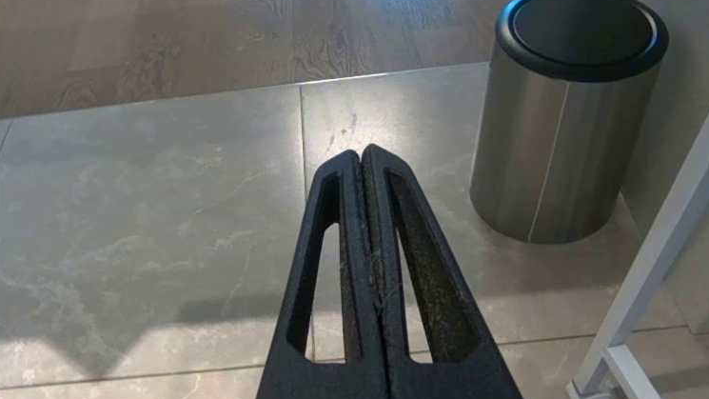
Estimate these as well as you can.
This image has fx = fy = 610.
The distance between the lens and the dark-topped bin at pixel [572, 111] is 76.8 centimetres.
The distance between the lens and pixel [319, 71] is 124.6 centimetres.
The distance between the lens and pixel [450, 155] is 107.4 centimetres.
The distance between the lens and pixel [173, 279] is 92.5 centimetres.
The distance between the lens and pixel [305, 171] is 104.9 centimetres.
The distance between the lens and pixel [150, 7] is 144.1 centimetres.
